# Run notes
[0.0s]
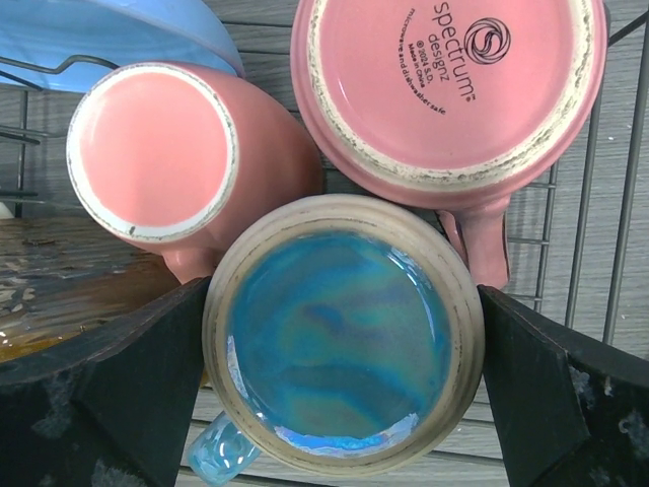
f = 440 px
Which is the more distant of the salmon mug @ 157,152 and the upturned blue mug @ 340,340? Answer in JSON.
{"answer": "salmon mug"}
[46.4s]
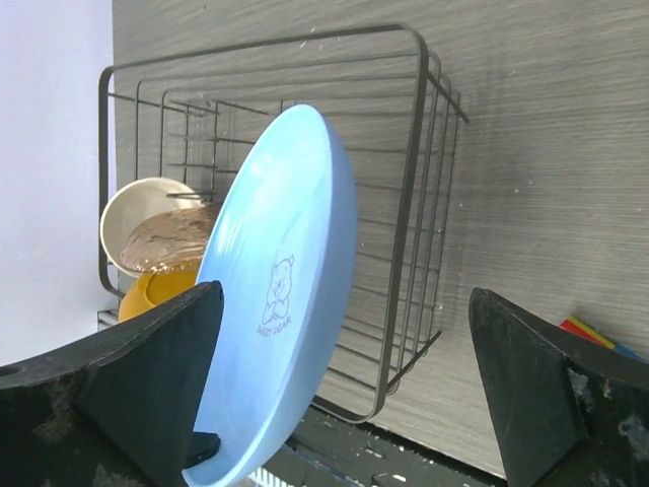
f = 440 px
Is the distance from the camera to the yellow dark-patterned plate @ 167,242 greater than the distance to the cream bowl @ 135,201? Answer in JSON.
{"answer": false}
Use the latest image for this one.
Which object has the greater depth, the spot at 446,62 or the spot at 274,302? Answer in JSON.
{"answer": "spot at 446,62"}
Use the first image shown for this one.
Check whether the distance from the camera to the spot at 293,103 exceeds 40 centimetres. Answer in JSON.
{"answer": false}
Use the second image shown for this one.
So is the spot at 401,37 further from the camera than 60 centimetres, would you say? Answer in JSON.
{"answer": false}
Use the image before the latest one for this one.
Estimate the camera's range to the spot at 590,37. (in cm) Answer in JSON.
{"answer_cm": 10.9}
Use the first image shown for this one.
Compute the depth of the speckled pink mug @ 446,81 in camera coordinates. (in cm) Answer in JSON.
{"answer_cm": 11.8}
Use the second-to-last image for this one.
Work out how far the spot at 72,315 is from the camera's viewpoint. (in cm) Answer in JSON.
{"answer_cm": 15.8}
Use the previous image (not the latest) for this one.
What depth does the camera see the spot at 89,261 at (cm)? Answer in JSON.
{"answer_cm": 18.0}
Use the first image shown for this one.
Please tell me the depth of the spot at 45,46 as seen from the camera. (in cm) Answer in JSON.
{"answer_cm": 22.1}
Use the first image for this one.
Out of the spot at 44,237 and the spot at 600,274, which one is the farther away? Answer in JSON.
{"answer": "spot at 600,274"}
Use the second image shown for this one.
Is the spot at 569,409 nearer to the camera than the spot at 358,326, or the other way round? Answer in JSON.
{"answer": "spot at 569,409"}
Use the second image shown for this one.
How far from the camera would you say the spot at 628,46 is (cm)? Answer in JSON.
{"answer_cm": 26.2}
